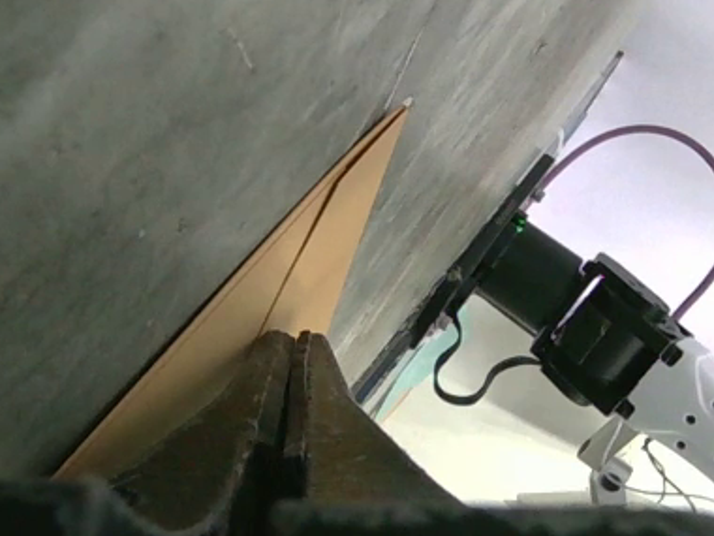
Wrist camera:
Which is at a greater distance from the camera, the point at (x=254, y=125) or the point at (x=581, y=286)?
Ranking the point at (x=254, y=125) and the point at (x=581, y=286) by depth, the farther comes out as the point at (x=581, y=286).
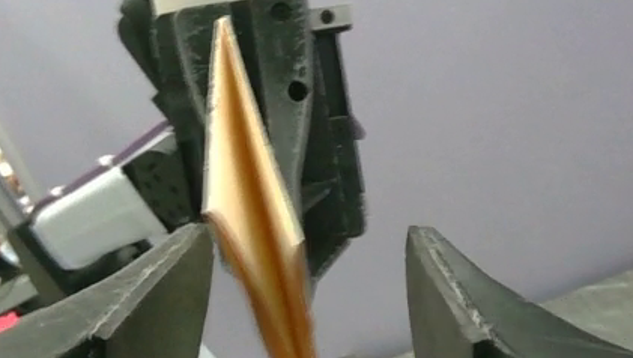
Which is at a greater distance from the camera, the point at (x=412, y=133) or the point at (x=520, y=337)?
Ranking the point at (x=412, y=133) and the point at (x=520, y=337) by depth, the farther comes out as the point at (x=412, y=133).
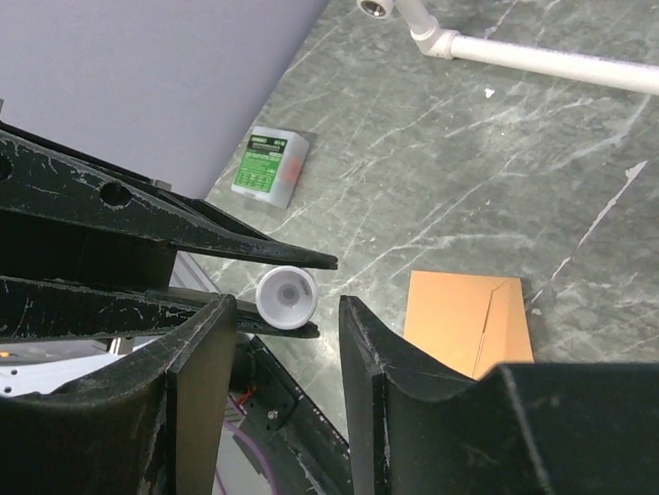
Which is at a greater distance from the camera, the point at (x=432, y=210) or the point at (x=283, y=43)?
Ranking the point at (x=432, y=210) and the point at (x=283, y=43) by depth, the farther comes out as the point at (x=283, y=43).
